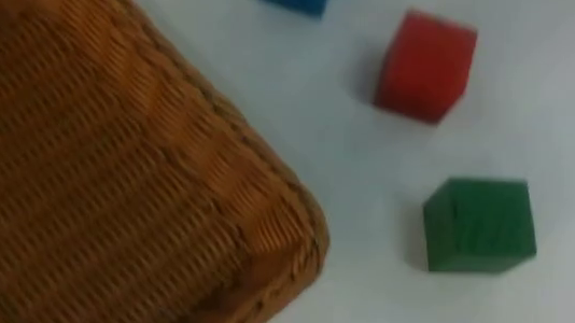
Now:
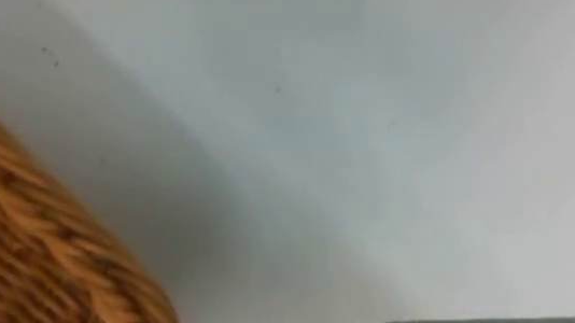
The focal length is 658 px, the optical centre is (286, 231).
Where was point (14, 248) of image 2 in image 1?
[200, 203]
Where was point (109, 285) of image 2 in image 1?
[298, 196]
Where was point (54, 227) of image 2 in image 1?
[270, 165]
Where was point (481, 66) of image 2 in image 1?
[468, 150]
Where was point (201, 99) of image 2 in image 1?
[312, 143]
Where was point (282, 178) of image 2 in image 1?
[356, 192]
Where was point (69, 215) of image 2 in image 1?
[277, 161]
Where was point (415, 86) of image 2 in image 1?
[432, 154]
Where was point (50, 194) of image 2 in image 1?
[267, 150]
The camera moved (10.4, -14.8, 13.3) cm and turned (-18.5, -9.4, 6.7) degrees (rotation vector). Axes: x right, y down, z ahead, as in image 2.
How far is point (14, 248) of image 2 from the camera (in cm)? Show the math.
In image 1: (200, 203)
Lens distortion: small
Without the rotation = (200, 203) rotated by (18.5, 9.4, -6.7) degrees = (291, -15)
Disparity in x = 291 - 14 = 277 px
Pixels from centre = 291 - 286 = 5 px
Depth = (focal length * move right - pixels from centre * move ahead) / disparity = (658 * 10.4 - 5 * 13.3) / 277 = (6843.2 - 66.5) / 277 = 6776.7 / 277 = 24.5 cm
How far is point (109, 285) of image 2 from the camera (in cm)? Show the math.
In image 1: (298, 196)
Lens distortion: small
Without the rotation = (298, 196) rotated by (18.5, 9.4, -6.7) degrees = (395, -39)
Disparity in y = -39 - 285 = -324 px
Pixels from centre = -39 - 231 = -270 px
Depth = (focal length * move down - pixels from centre * move ahead) / disparity = (658 * (-14.8) - (-270) * 13.3) / (-324) = (-9738.4 - (-3591)) / (-324) = -6147.4 / (-324) = 19.0 cm
